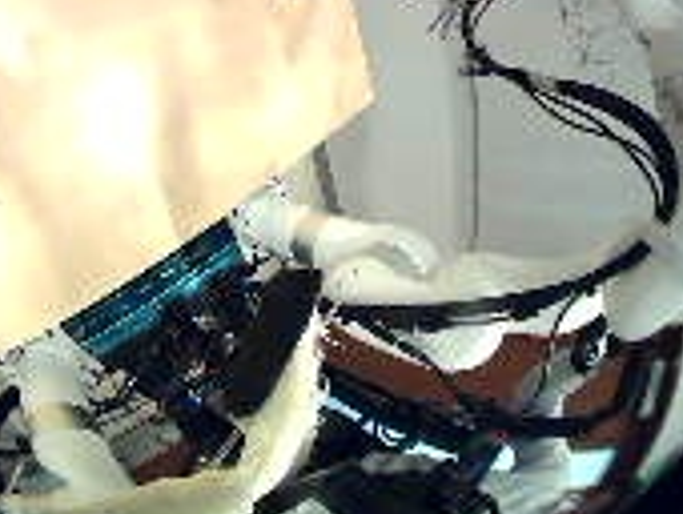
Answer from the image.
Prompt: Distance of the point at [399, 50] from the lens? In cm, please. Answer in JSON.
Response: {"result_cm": 94.1}

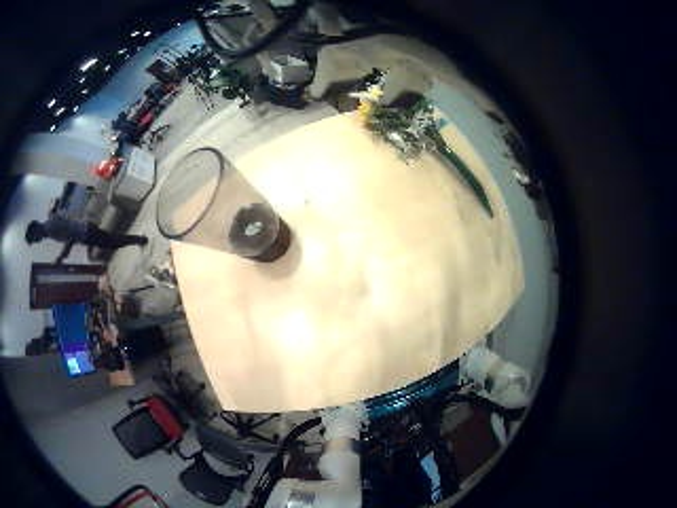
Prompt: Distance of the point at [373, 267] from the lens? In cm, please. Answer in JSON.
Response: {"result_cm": 30.6}

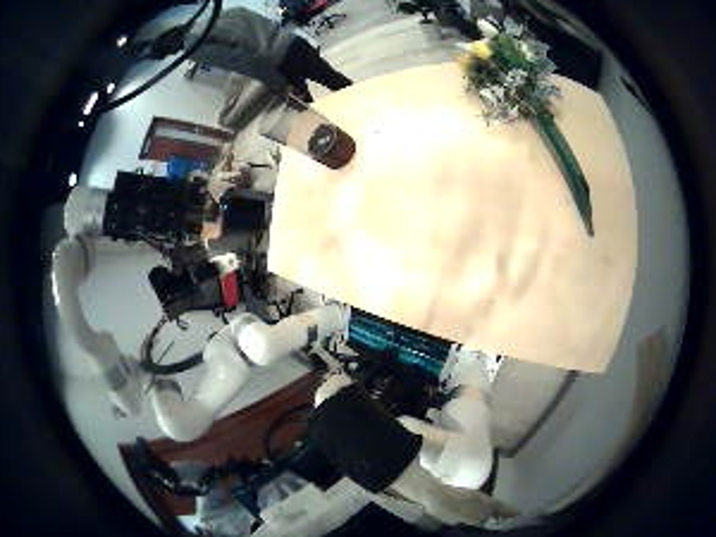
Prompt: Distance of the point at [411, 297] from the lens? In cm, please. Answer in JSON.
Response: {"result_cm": 41.6}

